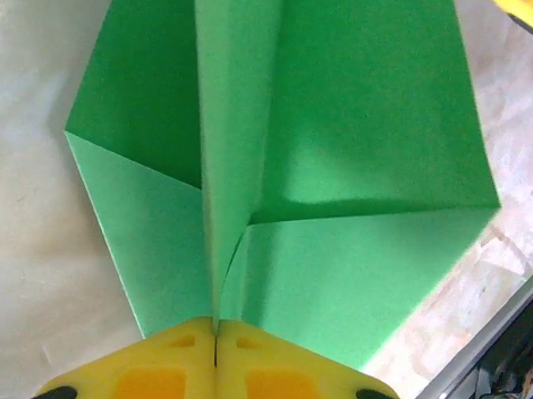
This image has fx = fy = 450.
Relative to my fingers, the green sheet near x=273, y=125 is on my right.
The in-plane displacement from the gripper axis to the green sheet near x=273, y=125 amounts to 1 cm right and 4 cm up.
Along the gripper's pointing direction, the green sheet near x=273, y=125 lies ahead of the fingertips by 2 cm.
